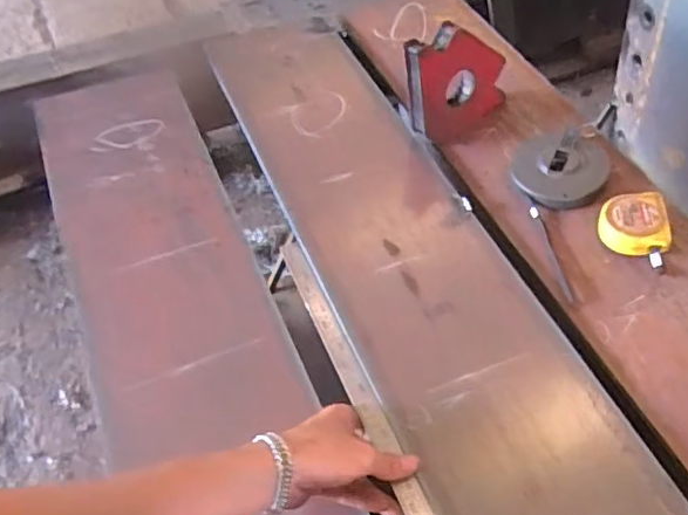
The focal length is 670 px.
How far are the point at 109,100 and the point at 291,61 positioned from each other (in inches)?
9.44

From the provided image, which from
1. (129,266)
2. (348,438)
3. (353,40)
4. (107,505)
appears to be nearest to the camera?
(107,505)

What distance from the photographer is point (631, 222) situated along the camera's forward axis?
656 mm

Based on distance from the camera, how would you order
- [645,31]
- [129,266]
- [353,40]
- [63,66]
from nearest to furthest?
[129,266] → [353,40] → [645,31] → [63,66]

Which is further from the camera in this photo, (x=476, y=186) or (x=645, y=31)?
(x=645, y=31)

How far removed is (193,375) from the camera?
25.13 inches

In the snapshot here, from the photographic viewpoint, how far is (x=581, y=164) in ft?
2.437

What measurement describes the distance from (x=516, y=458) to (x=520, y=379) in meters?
0.075

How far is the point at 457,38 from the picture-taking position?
0.765m

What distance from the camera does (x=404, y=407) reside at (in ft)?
1.846

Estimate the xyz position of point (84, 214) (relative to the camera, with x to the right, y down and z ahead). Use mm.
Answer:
(-277, -44, 765)

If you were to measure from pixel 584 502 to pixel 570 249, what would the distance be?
11.08 inches

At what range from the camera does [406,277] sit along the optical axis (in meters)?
0.664

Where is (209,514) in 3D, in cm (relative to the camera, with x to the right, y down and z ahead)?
(-8.6, 16.5, 42.6)

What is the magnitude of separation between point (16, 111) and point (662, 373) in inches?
64.50

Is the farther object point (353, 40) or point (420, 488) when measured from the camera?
point (353, 40)

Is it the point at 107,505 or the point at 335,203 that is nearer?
the point at 107,505

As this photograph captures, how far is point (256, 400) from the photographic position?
650 mm

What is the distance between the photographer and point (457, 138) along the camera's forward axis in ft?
2.769

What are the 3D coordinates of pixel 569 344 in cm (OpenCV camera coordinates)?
(20.8, 8.0, 59.9)

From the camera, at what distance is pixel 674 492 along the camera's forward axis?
49.2 centimetres

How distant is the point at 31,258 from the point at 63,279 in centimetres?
10.1

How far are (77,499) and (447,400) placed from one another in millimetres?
295
